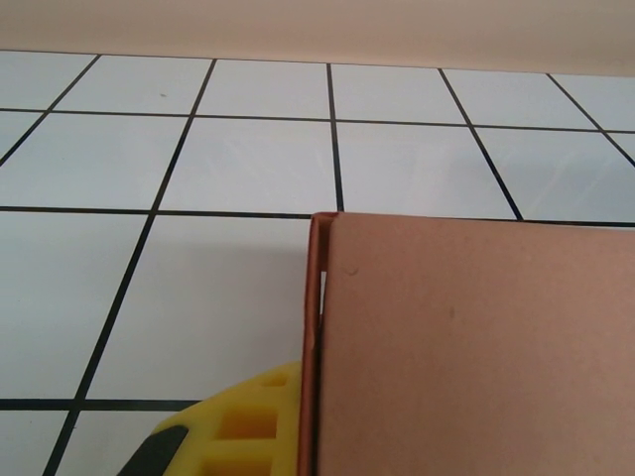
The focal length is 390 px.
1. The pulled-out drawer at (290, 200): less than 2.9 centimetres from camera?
I can't find the pulled-out drawer in this picture.
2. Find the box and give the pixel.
(476, 347)
